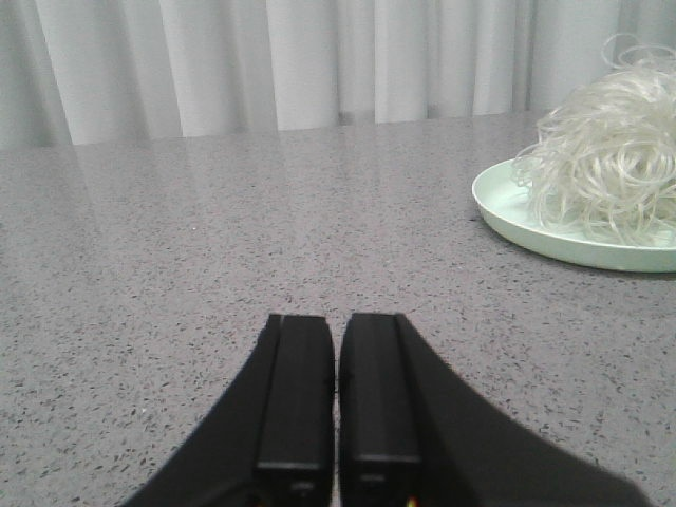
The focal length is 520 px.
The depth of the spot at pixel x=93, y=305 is 31 centimeters.
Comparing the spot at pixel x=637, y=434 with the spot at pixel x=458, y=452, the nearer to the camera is the spot at pixel x=458, y=452.
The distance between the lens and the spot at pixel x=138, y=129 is 74 centimeters.
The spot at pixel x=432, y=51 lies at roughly 69 centimeters from the camera.
